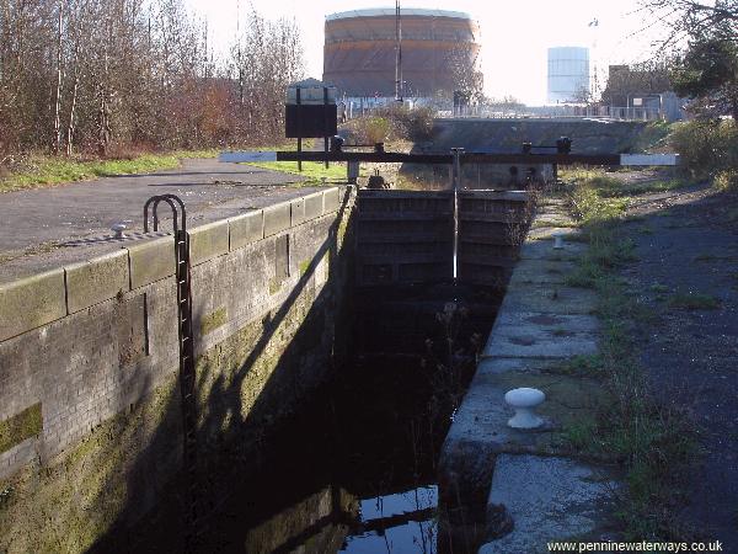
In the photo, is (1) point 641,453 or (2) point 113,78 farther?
(2) point 113,78

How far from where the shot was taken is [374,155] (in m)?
15.8

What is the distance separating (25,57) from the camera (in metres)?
17.3

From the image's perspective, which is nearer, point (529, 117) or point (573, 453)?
point (573, 453)

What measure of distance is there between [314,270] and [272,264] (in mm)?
1906

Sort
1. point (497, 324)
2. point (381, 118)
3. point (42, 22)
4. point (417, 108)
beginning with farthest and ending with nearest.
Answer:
point (417, 108) → point (381, 118) → point (42, 22) → point (497, 324)

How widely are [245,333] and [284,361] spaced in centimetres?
138

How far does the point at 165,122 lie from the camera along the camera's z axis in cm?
2323

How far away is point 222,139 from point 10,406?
2200 cm

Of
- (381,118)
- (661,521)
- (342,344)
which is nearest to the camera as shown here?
(661,521)

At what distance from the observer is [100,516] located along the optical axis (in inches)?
234

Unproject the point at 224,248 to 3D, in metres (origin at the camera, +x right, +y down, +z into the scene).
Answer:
(-1.32, -0.26, 8.33)

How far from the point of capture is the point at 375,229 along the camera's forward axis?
50.4ft

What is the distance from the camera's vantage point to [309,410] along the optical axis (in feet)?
35.3

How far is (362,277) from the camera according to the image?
15.1m

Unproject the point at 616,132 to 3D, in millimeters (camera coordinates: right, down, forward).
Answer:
(9819, -5726, 36250)

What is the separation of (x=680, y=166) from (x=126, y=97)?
1300 centimetres

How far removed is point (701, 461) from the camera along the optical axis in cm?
440

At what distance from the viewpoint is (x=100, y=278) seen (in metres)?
5.95

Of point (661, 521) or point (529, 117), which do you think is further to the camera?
point (529, 117)

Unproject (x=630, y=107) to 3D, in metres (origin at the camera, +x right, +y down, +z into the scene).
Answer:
(13.86, -8.97, 48.53)

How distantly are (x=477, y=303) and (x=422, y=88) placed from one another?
1834 inches

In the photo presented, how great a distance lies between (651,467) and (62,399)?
11.2ft
